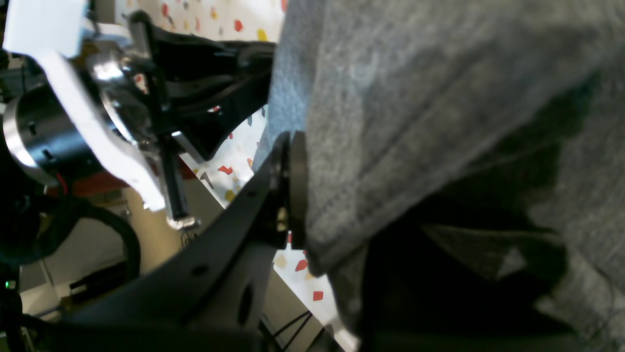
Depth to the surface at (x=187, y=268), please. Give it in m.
0.057 meters
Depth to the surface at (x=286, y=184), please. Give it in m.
0.092 meters
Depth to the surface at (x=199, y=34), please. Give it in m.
0.257 meters
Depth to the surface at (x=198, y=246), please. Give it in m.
0.064 meters
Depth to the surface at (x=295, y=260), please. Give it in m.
0.228 meters
